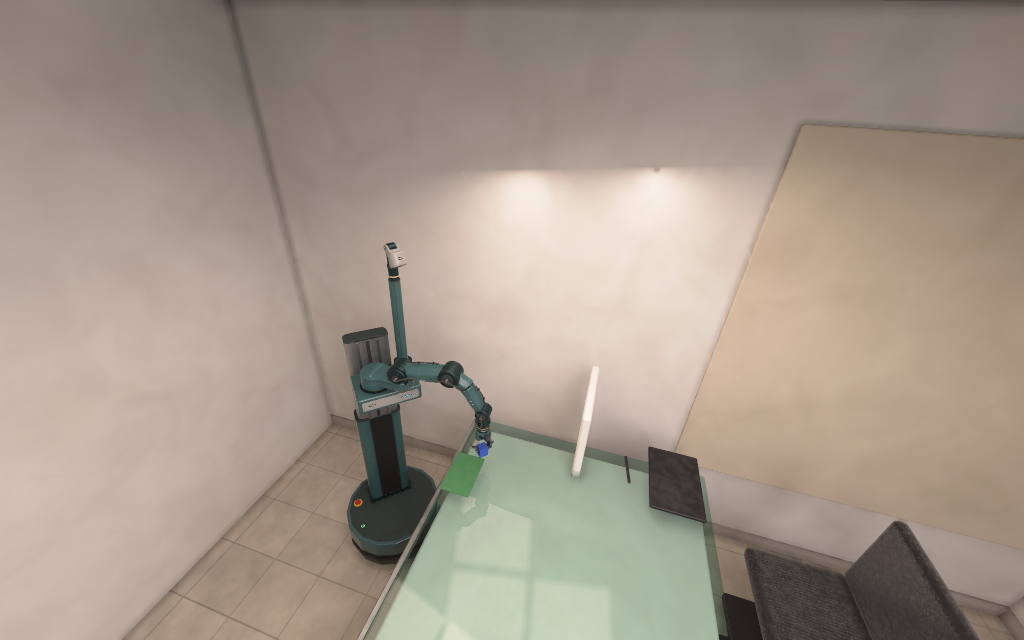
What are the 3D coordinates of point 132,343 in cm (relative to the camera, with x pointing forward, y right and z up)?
(166.5, -165.5, -10.2)

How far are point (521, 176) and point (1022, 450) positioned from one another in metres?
2.543

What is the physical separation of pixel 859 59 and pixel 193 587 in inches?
148.69

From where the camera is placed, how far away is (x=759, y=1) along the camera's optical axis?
1.277 meters

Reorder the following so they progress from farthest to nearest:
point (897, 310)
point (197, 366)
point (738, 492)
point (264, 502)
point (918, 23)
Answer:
point (264, 502)
point (738, 492)
point (197, 366)
point (897, 310)
point (918, 23)

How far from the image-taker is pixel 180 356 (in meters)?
1.869

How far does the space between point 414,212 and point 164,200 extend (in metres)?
1.069

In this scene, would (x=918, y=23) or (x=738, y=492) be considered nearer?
(x=918, y=23)

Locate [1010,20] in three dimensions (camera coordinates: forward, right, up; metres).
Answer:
(1.145, 1.495, 0.898)

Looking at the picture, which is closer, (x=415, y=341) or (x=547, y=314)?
(x=547, y=314)

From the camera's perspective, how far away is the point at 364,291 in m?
2.370

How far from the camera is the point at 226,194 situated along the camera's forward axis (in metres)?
1.936

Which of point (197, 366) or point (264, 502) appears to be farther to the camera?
point (264, 502)

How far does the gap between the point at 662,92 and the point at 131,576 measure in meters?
3.233

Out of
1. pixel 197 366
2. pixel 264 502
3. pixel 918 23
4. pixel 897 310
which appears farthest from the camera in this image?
pixel 264 502

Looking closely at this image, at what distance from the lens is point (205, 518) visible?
216.9cm

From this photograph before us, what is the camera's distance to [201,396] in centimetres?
201.0

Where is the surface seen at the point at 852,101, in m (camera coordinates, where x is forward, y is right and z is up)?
(1.328, 1.185, 0.760)

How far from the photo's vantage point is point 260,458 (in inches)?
97.21

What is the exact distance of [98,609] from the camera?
173.4 cm

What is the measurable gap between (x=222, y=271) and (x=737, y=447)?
9.577 feet

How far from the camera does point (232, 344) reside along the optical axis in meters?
2.125

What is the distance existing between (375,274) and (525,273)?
0.932 m
